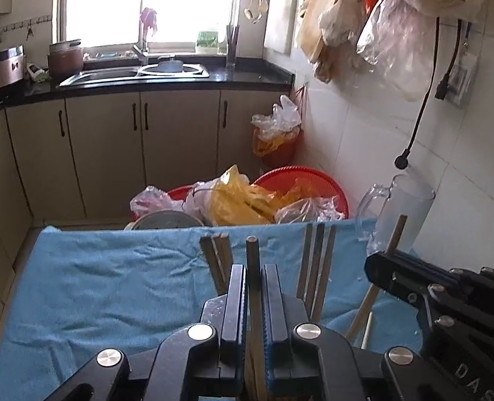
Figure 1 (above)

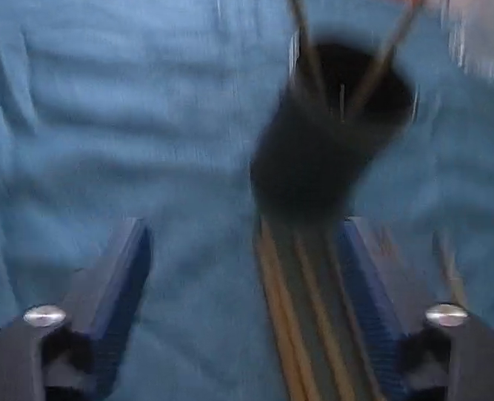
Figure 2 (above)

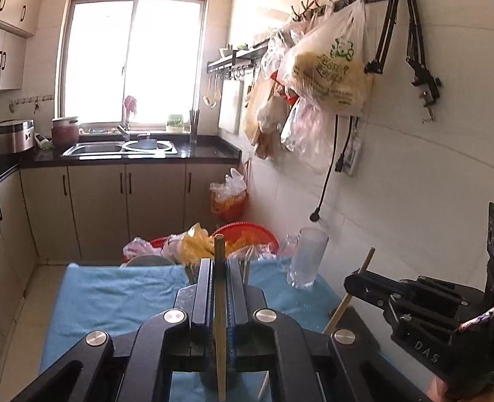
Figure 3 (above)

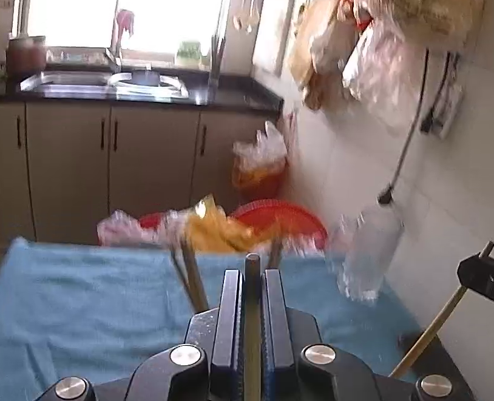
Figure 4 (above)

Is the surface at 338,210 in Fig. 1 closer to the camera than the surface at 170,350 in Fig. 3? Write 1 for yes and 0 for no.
0
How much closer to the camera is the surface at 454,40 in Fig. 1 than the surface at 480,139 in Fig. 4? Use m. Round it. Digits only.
0.15
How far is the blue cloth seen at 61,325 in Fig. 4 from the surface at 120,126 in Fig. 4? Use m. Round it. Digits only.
1.11
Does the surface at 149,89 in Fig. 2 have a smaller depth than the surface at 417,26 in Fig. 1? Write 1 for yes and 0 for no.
1
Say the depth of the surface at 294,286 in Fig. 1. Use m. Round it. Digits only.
0.43
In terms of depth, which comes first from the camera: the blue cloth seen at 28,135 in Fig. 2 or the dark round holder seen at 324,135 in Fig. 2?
dark round holder
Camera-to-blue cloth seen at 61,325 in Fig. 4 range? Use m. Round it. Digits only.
0.46
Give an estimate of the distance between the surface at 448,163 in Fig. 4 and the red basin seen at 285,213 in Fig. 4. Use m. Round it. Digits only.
0.55
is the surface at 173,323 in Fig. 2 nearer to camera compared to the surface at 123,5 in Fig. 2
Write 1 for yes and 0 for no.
1
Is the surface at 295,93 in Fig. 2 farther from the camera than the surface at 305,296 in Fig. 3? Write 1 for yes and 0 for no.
0
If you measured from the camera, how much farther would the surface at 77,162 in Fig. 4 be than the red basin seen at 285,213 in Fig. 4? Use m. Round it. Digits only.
0.32
